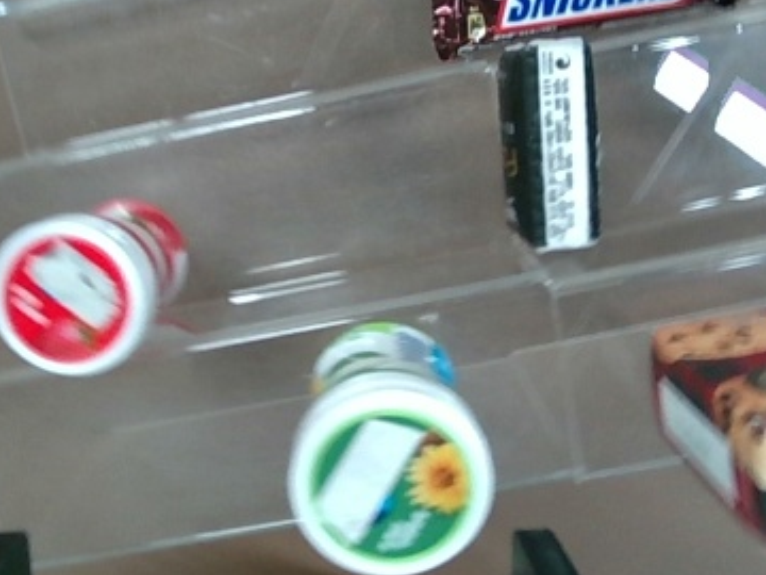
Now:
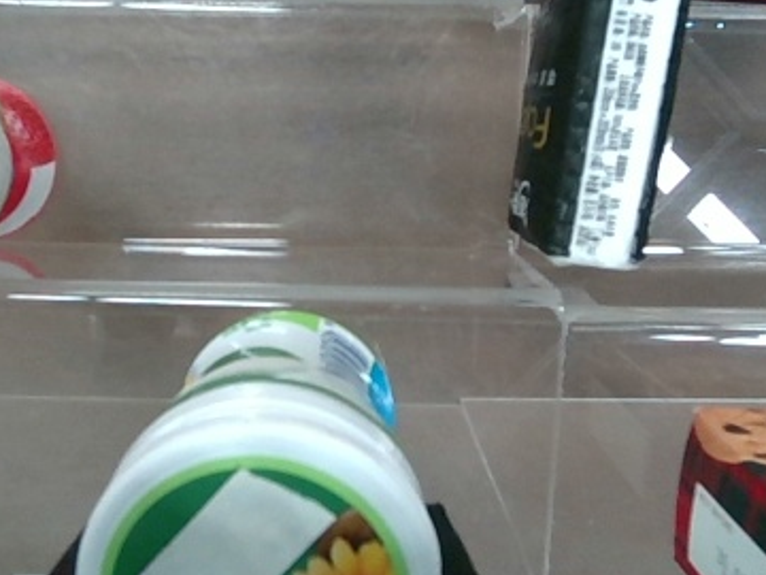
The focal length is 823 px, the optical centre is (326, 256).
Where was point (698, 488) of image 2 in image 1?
[664, 380]
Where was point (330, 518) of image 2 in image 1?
[419, 435]
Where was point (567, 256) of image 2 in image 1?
[546, 246]
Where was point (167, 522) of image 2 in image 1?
[332, 450]
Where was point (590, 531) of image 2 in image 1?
[602, 426]
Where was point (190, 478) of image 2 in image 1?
[340, 424]
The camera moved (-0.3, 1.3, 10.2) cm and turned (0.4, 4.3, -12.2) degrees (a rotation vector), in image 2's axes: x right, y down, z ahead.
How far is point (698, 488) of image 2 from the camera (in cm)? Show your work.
Same point in image 1: (664, 380)
Lens distortion: small
Corrected for the turn = (664, 380) rotated by (-0.4, -4.3, 12.2) degrees = (561, 443)
Shift in x = 561 - 698 = -137 px
Pixels from centre = 561 - 326 = 235 px
Depth = (focal length * move right - pixels from centre * move ahead) / shift = (823 * (-0.3) - 235 * 10.2) / (-137) = (-246.9 - 2397) / (-137) = -2643.9 / (-137) = 19.3 cm
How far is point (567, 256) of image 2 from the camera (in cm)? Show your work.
Same point in image 1: (546, 246)
Lens distortion: small
Corrected for the turn = (546, 246) rotated by (-0.4, -4.3, 12.2) degrees = (478, 291)
Shift in x = 478 - 567 = -89 px
Pixels from centre = 478 - 326 = 152 px
Depth = (focal length * move right - pixels from centre * move ahead) / shift = (823 * (-0.3) - 152 * 10.2) / (-89) = (-246.9 - 1550.4) / (-89) = -1797.3 / (-89) = 20.2 cm
